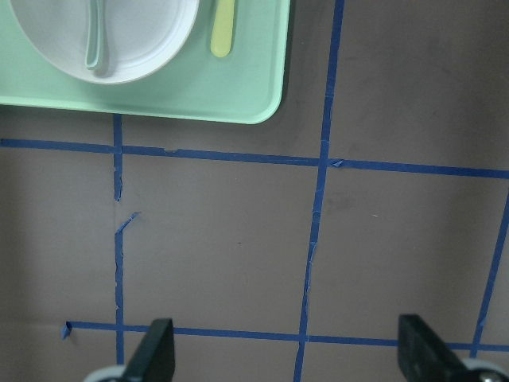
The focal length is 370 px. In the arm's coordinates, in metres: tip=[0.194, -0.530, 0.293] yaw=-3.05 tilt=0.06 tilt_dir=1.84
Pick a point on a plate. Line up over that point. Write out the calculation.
Plate: at (147, 31)
Going straight down, the gripper lands at: (265, 200)
Gap right in the image ≈ -0.125 m
Gap up in the image ≈ 0.193 m
Image right, in the arm's axes = (cos(yaw), sin(yaw)) = (cos(-3.05), sin(-3.05)) = (-0.996, -0.091)
Image up, in the arm's axes = (-sin(yaw), cos(yaw)) = (0.091, -0.996)
Move = gap right × image right + gap up × image up = -0.125 × (-0.996, -0.091) + 0.193 × (0.091, -0.996) = (0.142, -0.181) m
Target = tip + move = (0.194, -0.530) + (0.142, -0.181) = (0.336, -0.711) m
Distance to move = √(0.142² + (-0.181)²) = 0.230 m
Lined up to begin with (within 0.02 m)? 0.230 ≥ 0.02, so no
